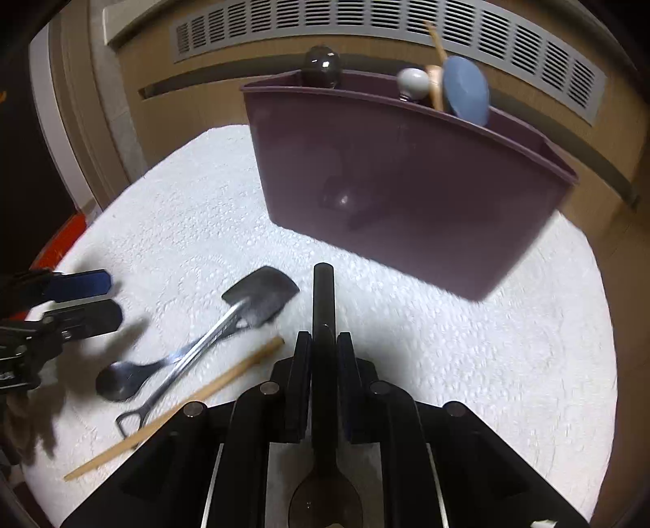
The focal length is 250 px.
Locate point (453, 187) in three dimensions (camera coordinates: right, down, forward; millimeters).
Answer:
(59, -40, 97)

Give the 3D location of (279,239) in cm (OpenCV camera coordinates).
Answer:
(-3.1, -2.6, 17.6)

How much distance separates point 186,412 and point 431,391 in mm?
114

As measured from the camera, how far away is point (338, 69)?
13.5cm

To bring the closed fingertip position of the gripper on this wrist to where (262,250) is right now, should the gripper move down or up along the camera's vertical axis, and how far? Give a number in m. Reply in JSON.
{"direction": "up", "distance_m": 0.053}

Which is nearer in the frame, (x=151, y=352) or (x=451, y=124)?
(x=451, y=124)

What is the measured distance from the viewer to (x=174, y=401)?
4.17 inches

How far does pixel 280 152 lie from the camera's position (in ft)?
0.428

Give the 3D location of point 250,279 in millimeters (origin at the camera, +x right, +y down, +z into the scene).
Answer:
(-46, 3, 153)

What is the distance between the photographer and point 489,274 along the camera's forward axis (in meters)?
0.121

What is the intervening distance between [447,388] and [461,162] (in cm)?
11.2

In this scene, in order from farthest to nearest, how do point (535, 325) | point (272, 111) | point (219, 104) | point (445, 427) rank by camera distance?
point (219, 104), point (535, 325), point (272, 111), point (445, 427)

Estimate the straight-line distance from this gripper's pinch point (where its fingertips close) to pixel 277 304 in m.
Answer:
0.036

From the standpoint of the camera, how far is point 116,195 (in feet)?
1.313

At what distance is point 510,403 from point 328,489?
0.112 m

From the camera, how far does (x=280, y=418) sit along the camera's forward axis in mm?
71

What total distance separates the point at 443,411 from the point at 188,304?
149 mm

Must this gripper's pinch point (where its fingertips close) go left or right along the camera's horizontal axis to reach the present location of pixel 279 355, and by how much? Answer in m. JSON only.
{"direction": "left", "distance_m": 0.025}

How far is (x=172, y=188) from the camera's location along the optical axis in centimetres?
22.3

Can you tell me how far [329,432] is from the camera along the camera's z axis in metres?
0.099

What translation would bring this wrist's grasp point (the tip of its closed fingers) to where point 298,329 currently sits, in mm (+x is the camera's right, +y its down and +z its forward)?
(-15, -7, 6)

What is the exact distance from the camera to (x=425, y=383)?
4.54 inches

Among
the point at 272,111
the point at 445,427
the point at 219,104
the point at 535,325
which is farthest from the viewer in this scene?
the point at 219,104

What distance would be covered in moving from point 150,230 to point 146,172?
448mm

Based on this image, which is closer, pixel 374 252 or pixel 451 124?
pixel 451 124

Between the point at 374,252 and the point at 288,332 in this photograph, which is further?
the point at 374,252

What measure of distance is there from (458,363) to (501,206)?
0.087 m
